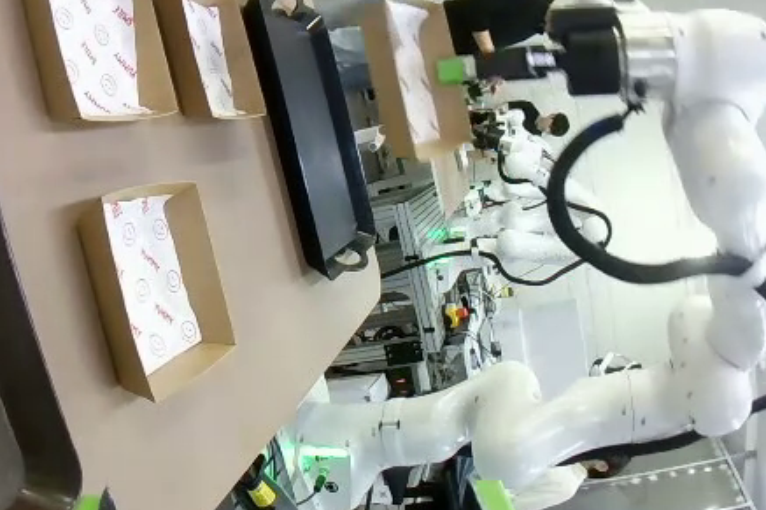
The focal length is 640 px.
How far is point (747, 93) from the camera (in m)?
0.47
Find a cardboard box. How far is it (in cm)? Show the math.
Pixel: (195, 283)
Endpoints: (132, 189), (183, 386)
Span in pixels = √((183 − 132)² + (386 − 189)²) = 203 px
Actual span ≈ 15.5 cm
Depth = focal length × actual span / span in pixels = 640 × 15.5 / 203 = 48.9 cm
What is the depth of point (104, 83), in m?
0.45
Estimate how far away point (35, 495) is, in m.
0.33
